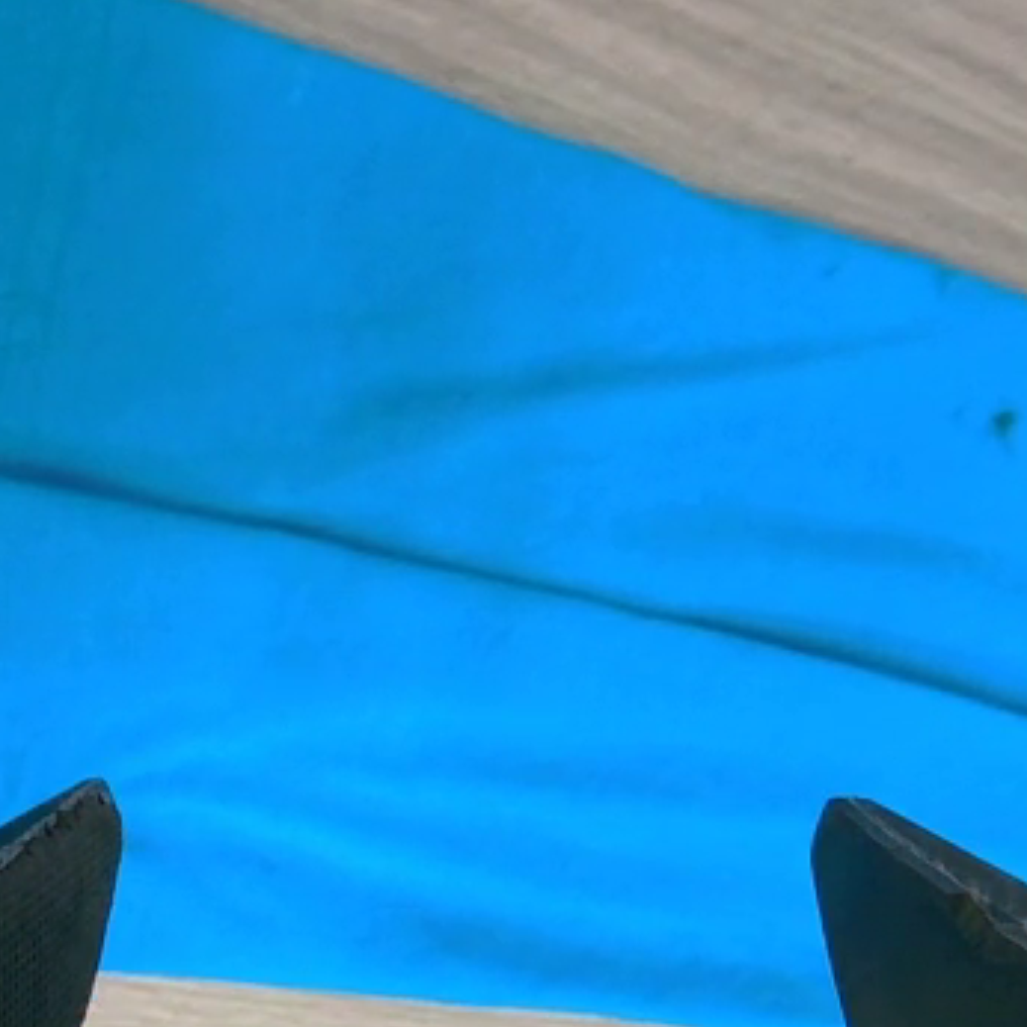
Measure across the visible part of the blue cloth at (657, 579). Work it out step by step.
Physical size ≈ 20.9 cm
Endpoints: (599, 1012), (708, 200)
Size in the image = sqrt((708 - 599)^2 + (1012 - 200)^2) = 819 px
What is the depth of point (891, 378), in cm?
28.6
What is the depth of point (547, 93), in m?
0.25
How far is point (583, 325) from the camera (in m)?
0.26
